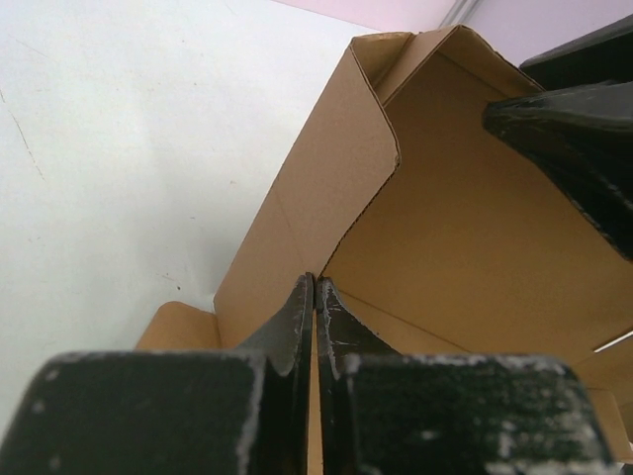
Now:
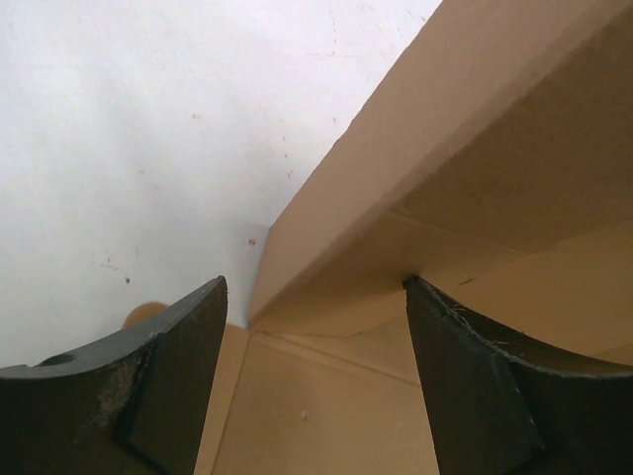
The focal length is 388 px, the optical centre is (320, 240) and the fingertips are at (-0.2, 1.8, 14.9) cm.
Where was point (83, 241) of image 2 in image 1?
[152, 260]
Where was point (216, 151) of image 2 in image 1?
[245, 207]
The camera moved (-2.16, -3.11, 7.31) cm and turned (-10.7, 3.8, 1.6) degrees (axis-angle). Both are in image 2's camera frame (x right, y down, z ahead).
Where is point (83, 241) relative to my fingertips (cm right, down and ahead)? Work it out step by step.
Match in image 1: (152, 260)
Lens distortion: small
With the camera's turn undone = (152, 260) rotated by (10.7, -3.8, -1.6) degrees = (119, 192)
Disparity in y = 192 - 241 = -49 px
Pixels from centre = 192 - 240 = -48 px
Depth = (focal length * move down - pixels from centre * move ahead) / disparity = (388 * (-3.11) - (-48) * 7.31) / (-49) = (-1206.68 - (-350.88)) / (-49) = -855.8 / (-49) = 17.5 cm
Right of the camera = (x - centre x) * depth / focal length = (83 - 320) * 17.5 / 388 = -10.7 cm
Down from the camera = (y - centre y) * depth / focal length = (241 - 240) * 17.5 / 388 = 0.0 cm
From the fingertips = (right, down, depth) - fingertips = (-10.7, 0.0, 17.5) - (-0.2, 1.8, 14.9) = (-10.5, -1.8, 2.6) cm
Would closing now pinch that exact spot? no
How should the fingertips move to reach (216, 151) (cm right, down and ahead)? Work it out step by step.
Match in image 1: (245, 207)
Lens distortion: small
With the camera's turn undone = (245, 207) rotated by (10.7, -3.8, -1.6) degrees = (213, 133)
Disparity in y = 133 - 151 = -18 px
Pixels from centre = 133 - 240 = -107 px
Depth = (focal length * move down - pixels from centre * move ahead) / disparity = (388 * (-3.11) - (-107) * 7.31) / (-18) = (-1206.68 - (-782.17)) / (-18) = -424.51 / (-18) = 23.6 cm
Right of the camera = (x - centre x) * depth / focal length = (216 - 320) * 23.6 / 388 = -6.3 cm
Down from the camera = (y - centre y) * depth / focal length = (151 - 240) * 23.6 / 388 = -5.4 cm
From the fingertips = (right, down, depth) - fingertips = (-6.3, -5.4, 23.6) - (-0.2, 1.8, 14.9) = (-6.1, -7.2, 8.7) cm
Would closing now pinch that exact spot? no
